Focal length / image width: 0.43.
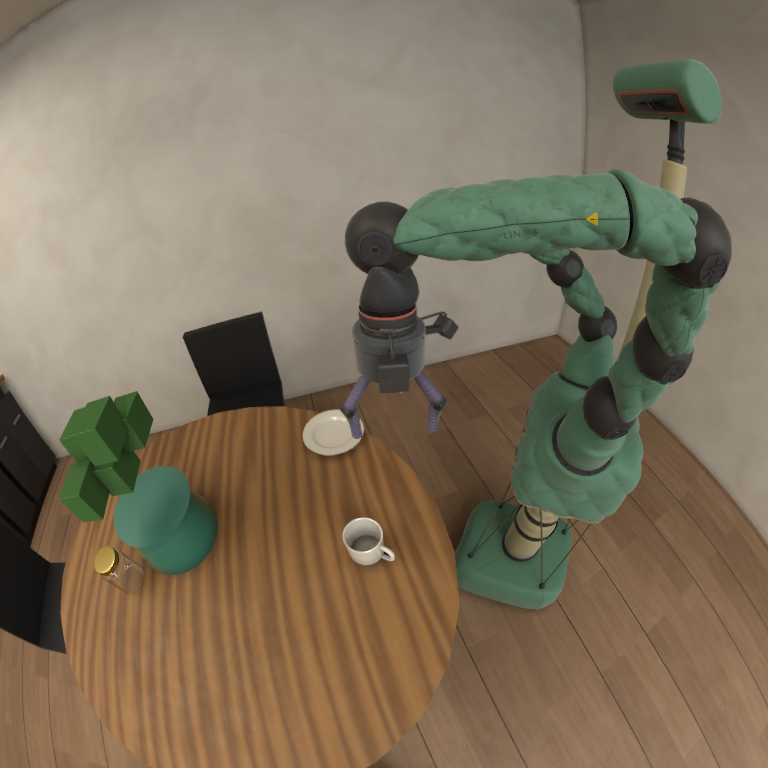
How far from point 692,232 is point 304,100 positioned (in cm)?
191.6

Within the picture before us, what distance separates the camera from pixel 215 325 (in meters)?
1.492

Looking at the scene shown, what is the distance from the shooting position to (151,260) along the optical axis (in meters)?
1.502

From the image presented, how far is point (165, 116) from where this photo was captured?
3.448 ft

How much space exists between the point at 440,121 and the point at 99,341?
2632 millimetres

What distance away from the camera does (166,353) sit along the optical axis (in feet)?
6.122

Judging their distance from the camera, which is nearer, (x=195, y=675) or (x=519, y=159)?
(x=195, y=675)

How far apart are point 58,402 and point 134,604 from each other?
2.257 m

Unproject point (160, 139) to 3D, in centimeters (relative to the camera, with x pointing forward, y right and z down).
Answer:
(112.1, -120.8, -132.1)

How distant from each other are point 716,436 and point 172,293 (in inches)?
147.23

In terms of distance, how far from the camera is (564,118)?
1653mm

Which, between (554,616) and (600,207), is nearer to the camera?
(600,207)

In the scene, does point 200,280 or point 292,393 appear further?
point 292,393

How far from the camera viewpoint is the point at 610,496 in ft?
2.119

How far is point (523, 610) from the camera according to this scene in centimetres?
114.2

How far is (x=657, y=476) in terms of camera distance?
5.135 ft

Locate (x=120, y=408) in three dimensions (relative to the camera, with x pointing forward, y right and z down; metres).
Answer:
(0.558, -0.581, 0.054)

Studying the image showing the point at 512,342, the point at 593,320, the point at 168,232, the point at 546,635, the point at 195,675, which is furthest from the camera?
the point at 512,342

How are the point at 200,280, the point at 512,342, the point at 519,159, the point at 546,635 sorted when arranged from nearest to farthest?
the point at 546,635
the point at 200,280
the point at 519,159
the point at 512,342

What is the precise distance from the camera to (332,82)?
1.247 m

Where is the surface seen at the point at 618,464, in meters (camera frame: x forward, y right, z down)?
(0.610, 0.545, 0.187)

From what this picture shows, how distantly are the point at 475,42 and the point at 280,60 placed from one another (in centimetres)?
123.2

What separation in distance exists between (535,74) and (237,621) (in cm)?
320.8
